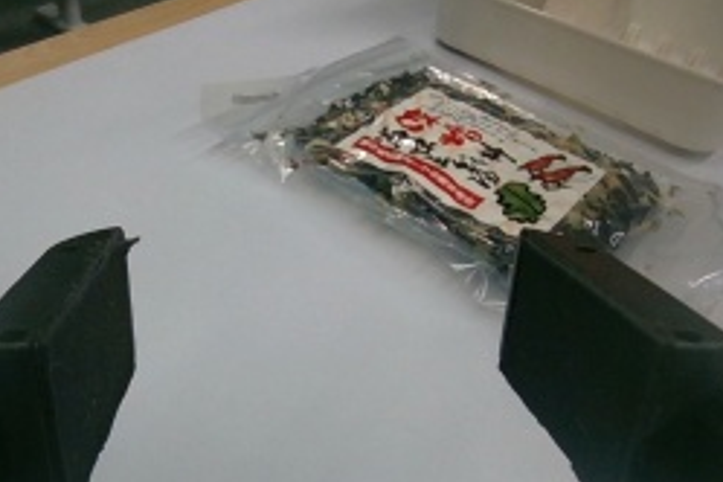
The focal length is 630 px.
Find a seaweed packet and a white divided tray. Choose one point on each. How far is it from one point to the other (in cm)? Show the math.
Seaweed packet: pixel (402, 135), depth ≈ 35.5 cm
White divided tray: pixel (663, 36), depth ≈ 47.2 cm
Difference across the image ≈ 24.5 cm
Depth difference = 47.2 − 35.5 = 11.7 cm
Total distance = √(difference across the image² + depth difference²) = √(24.5² + 11.7²) = 27.2 cm
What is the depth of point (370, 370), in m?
0.262
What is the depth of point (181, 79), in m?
0.409
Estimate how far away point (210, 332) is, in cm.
26.9
